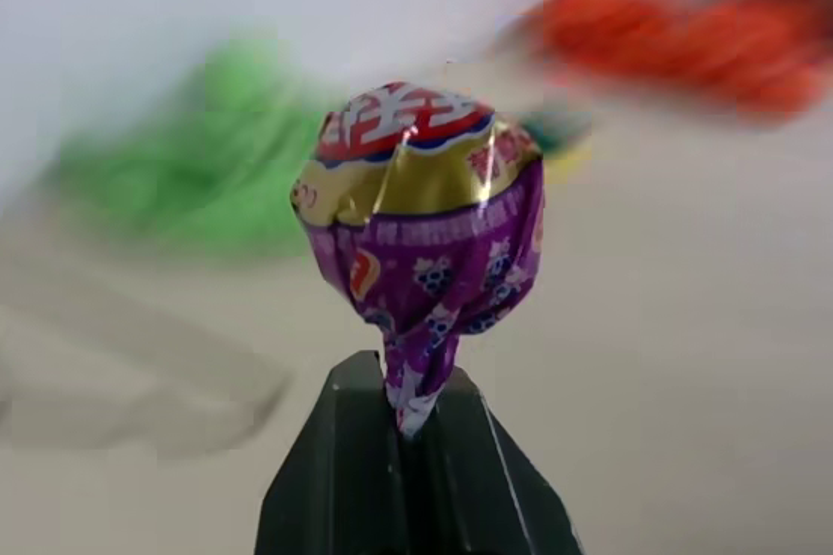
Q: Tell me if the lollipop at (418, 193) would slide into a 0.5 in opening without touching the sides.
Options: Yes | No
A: No
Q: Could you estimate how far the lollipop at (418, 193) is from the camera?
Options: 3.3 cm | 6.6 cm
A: 6.6 cm
